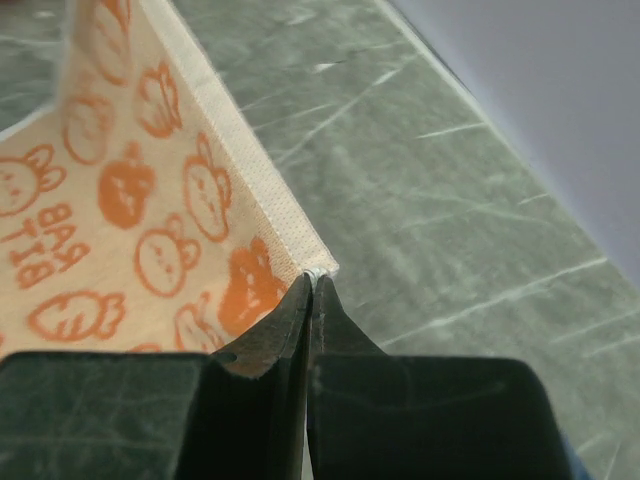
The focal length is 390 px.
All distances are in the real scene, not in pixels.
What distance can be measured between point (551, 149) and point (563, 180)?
0.091ft

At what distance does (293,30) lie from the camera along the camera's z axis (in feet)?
1.195

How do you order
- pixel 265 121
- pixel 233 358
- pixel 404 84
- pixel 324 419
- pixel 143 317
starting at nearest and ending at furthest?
pixel 324 419
pixel 233 358
pixel 143 317
pixel 265 121
pixel 404 84

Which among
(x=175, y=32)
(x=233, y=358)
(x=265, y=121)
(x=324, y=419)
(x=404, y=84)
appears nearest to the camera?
(x=324, y=419)

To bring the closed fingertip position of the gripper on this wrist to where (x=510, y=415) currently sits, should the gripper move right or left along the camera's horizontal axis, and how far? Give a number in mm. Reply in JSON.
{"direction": "right", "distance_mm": 20}

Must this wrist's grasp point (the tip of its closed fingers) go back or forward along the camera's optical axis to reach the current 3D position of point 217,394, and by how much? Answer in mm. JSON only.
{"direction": "back", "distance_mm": 112}

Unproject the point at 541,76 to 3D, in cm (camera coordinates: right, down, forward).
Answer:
(17.1, -12.9, 31.2)

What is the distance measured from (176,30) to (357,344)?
0.594 feet

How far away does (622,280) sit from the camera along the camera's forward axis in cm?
30.9

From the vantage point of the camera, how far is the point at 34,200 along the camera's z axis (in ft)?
0.895

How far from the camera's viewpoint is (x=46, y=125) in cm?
29.2

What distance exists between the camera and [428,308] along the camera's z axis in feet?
0.948

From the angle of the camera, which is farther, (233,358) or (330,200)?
(330,200)

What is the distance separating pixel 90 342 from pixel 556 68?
0.389 metres

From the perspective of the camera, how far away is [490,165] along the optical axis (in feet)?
1.095

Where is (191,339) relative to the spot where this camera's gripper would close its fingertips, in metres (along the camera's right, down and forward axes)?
(-0.081, 0.046, 0.101)

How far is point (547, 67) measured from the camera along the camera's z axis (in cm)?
30.7

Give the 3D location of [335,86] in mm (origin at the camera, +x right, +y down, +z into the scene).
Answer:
(7, -134, 347)

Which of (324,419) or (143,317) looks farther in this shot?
(143,317)

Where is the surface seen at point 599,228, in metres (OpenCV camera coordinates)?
(0.220, -0.008, 0.315)

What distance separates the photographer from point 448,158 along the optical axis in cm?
33.3

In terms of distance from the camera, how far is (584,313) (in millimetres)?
297

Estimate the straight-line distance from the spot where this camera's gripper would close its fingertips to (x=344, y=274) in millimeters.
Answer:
144

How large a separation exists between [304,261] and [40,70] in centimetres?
32.6

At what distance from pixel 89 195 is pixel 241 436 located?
0.924ft

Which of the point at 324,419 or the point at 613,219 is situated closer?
the point at 324,419

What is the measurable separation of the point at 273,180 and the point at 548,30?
272 mm
